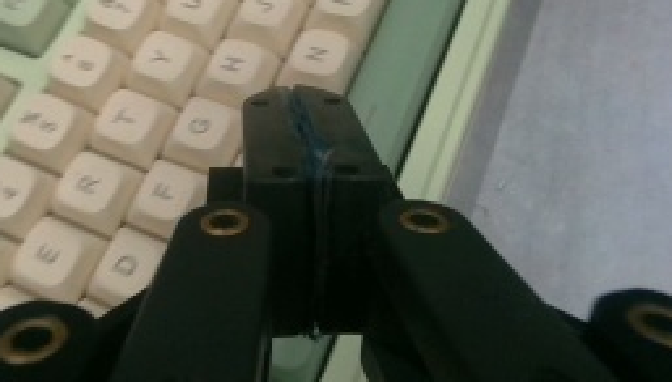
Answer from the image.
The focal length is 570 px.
farther from camera (the surface at 466,35 vs the surface at 304,247)	surface at 466,35
the surface at 197,108 → the surface at 466,35 length (cm)	7.2
measured depth of the surface at 197,108 (cm)	13.6
